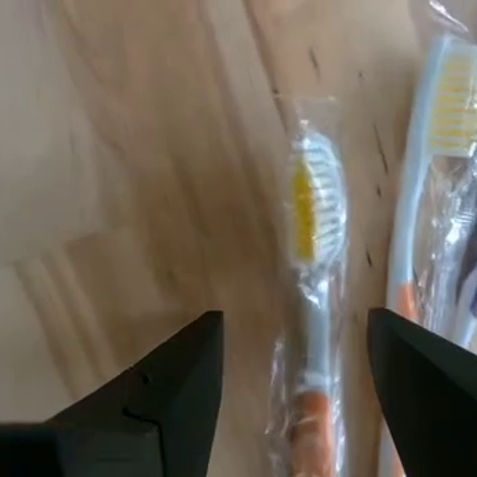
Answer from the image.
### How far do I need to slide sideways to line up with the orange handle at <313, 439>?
0.004 meters right

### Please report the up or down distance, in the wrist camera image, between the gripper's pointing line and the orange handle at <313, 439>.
0.037 meters down

